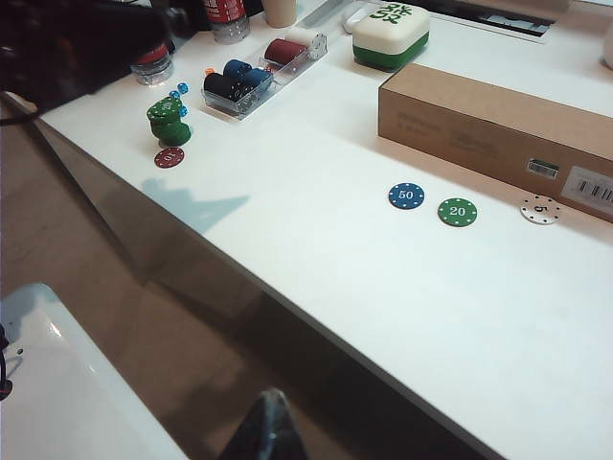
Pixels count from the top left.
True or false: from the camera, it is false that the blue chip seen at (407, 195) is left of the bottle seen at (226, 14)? true
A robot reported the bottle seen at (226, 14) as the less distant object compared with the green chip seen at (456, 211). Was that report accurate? no
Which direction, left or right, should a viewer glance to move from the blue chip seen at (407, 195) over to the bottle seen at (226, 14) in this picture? left
